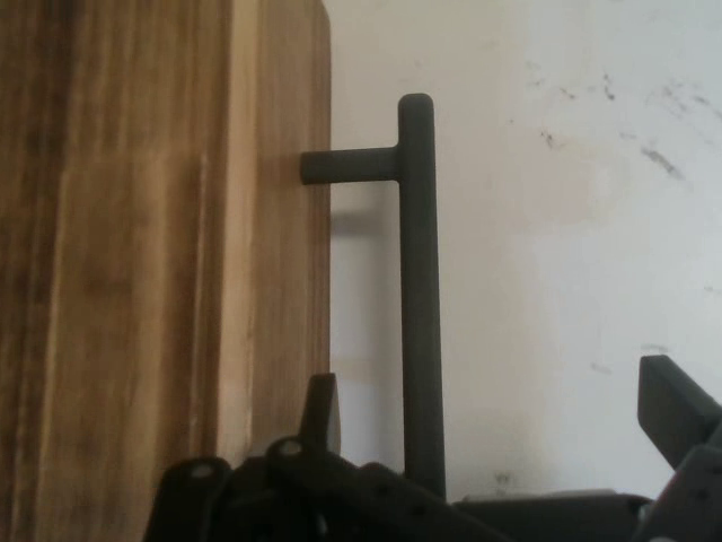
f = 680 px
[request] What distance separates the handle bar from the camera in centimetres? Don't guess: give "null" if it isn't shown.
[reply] 26.5 centimeters
